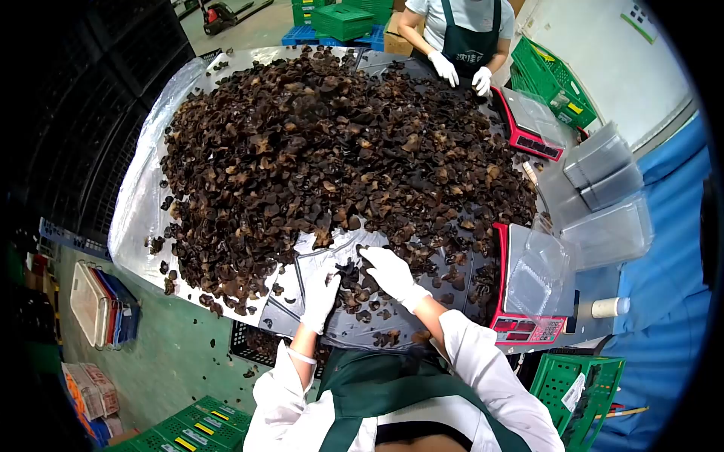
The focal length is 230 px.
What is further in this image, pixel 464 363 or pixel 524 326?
pixel 524 326

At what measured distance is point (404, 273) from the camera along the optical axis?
477 millimetres

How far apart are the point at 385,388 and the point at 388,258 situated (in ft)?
0.949

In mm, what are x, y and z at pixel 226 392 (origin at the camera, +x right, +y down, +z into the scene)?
(-960, 1131, 1121)

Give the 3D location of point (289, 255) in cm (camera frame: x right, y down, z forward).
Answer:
(-17.5, 5.7, 53.0)

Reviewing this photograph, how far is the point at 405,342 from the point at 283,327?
29.4 centimetres

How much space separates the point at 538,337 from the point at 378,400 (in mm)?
555

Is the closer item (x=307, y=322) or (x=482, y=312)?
(x=307, y=322)

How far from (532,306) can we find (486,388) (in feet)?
1.019

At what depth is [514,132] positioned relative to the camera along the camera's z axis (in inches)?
25.53

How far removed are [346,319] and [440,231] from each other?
0.318m

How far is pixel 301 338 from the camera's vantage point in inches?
16.26

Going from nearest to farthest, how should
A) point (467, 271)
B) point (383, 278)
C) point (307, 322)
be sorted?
1. point (307, 322)
2. point (383, 278)
3. point (467, 271)

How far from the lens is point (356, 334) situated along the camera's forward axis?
19.89 inches

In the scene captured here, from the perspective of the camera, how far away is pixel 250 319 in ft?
1.631

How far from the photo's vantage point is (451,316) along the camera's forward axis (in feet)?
1.261

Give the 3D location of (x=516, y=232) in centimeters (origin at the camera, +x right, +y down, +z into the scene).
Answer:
(38.2, 0.2, 49.0)

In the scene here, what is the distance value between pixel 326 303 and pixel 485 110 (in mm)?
919

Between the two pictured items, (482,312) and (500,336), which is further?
(482,312)

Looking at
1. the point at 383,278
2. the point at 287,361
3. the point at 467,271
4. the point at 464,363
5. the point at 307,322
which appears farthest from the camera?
the point at 467,271

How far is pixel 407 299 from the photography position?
441mm

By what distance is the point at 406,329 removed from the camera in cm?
51.2

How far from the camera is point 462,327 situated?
358 mm
